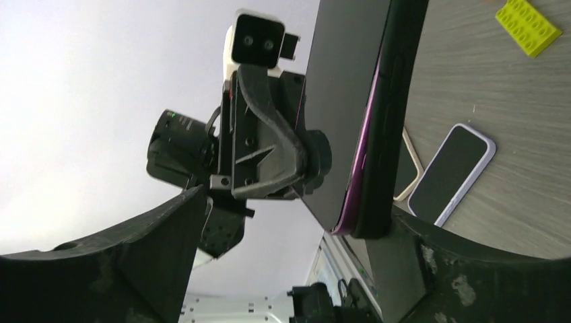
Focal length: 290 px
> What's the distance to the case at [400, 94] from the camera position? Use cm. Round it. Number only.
9
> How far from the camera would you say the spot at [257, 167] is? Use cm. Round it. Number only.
20
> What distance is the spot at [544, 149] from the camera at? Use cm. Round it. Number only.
30
